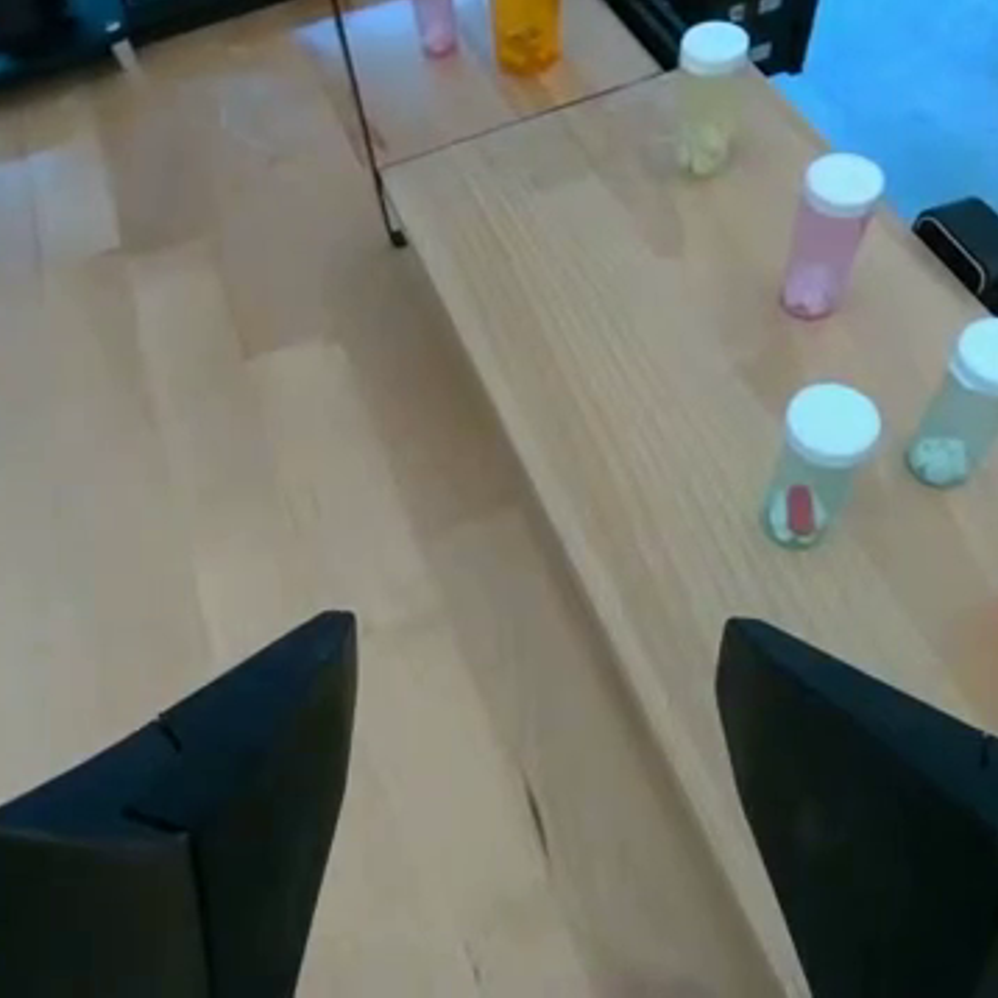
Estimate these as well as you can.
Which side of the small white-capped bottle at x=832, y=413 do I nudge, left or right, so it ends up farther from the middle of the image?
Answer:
left
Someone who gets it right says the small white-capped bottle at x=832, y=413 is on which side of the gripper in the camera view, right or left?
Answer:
right
